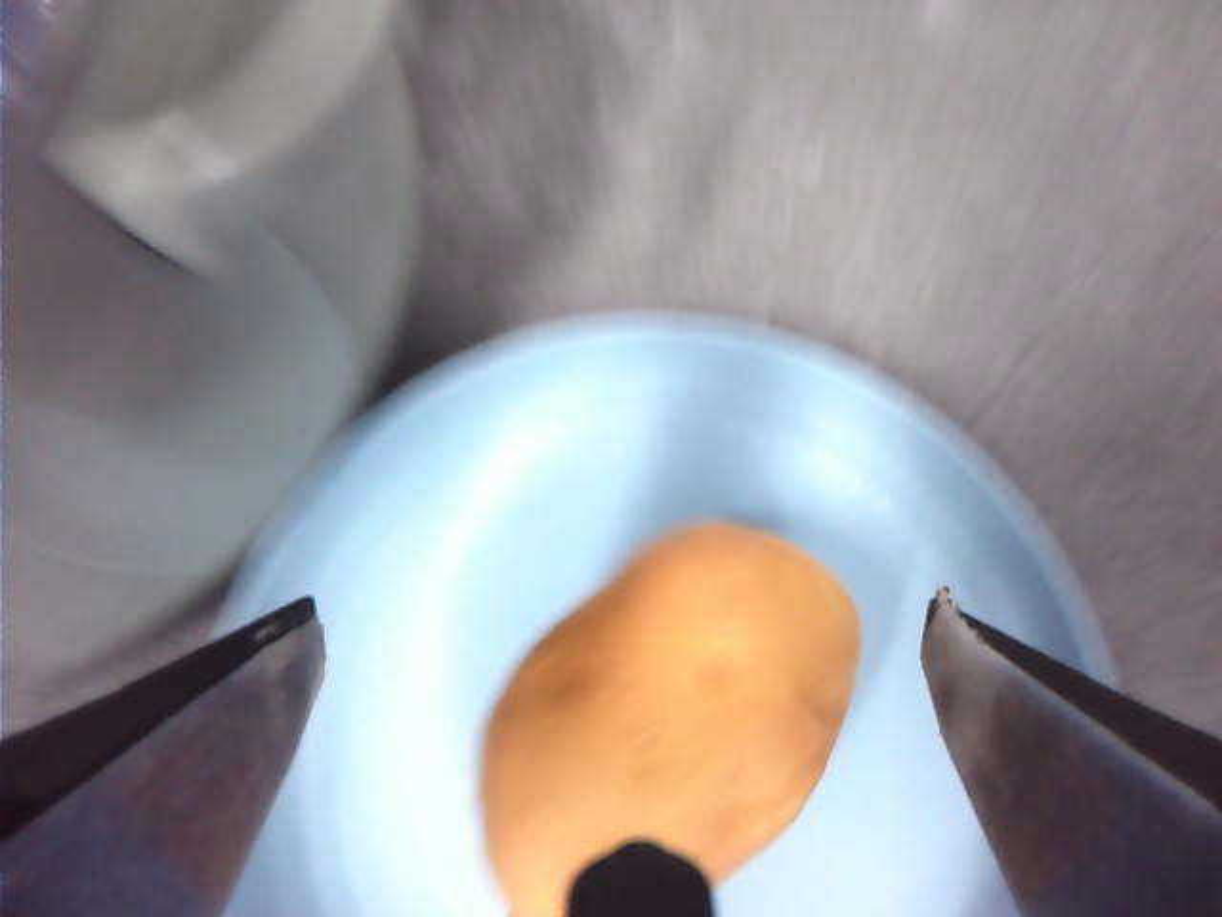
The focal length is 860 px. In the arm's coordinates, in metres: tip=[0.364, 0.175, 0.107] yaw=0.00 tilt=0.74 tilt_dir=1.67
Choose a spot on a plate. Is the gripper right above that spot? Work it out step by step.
Plate: pixel (499, 488)
Where the gripper would land: (638, 650)
Error right in the picture ≈ -0.040 m
Error up in the picture ≈ 0.049 m
Picture right, in the arm's axes = (cos(yaw), sin(yaw)) = (cos(0.00), sin(0.00)) = (1.000, 0.000)
Picture up, in the arm's axes = (-sin(yaw), cos(yaw)) = (0.000, 1.000)
Move = error right × picture right + error up × picture up = -0.040 × (1.000, 0.000) + 0.049 × (0.000, 1.000) = (-0.040, 0.049) m
Goal = tip + move = (0.364, 0.175) + (-0.040, 0.049) = (0.324, 0.224) m
Distance to move = √((-0.040)² + 0.049²) = 0.063 m
Lined up (within 0.02 m)? 0.063 ≥ 0.02, so no
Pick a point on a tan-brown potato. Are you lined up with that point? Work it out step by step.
Tan-brown potato: pixel (673, 717)
Where the gripper would land: (638, 650)
Error right in the picture ≈ 0.007 m
Error up in the picture ≈ -0.012 m
Picture right, in the arm's axes = (cos(yaw), sin(yaw)) = (cos(0.00), sin(0.00)) = (1.000, 0.000)
Picture up, in the arm's axes = (-sin(yaw), cos(yaw)) = (0.000, 1.000)
Move = error right × picture right + error up × picture up = 0.007 × (1.000, 0.000) + (-0.012) × (0.000, 1.000) = (0.007, -0.012) m
Goal = tip + move = (0.364, 0.175) + (0.007, -0.012) = (0.371, 0.163) m
Distance to move = √(0.007² + (-0.012)²) = 0.014 m
Lined up (within 0.02 m)? 0.014 < 0.02, so yes
